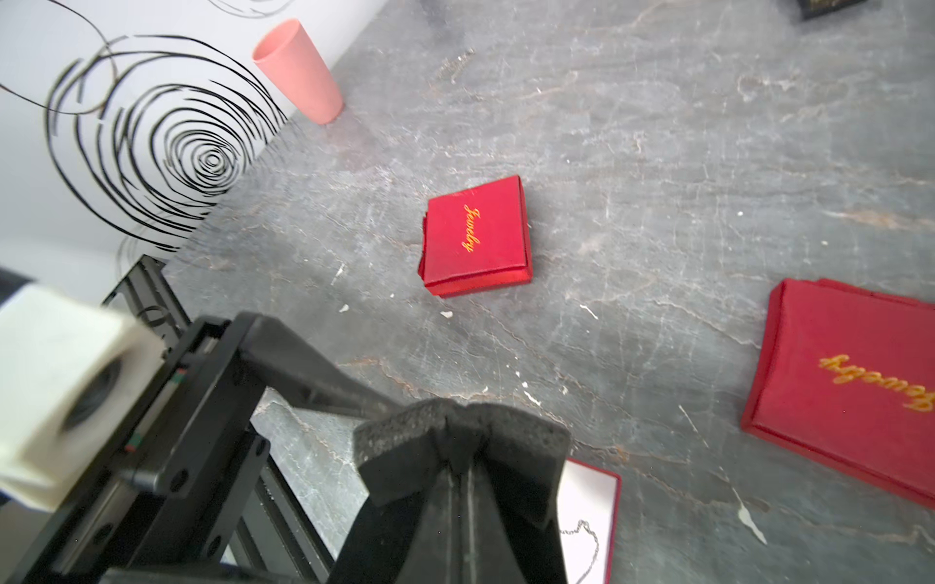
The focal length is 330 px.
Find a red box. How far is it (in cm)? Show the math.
Location: (475, 228)
Endpoints: (422, 247), (527, 228)
Size in the image = √((527 - 422)² + (247 - 228)²) = 107 px
Real size ≈ 8.9 cm
Depth = focal length × real size / size in the image = 330 × 8.9 / 107 = 27.4 cm
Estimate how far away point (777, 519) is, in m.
0.168
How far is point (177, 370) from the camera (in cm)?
13.3
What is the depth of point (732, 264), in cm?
22.2
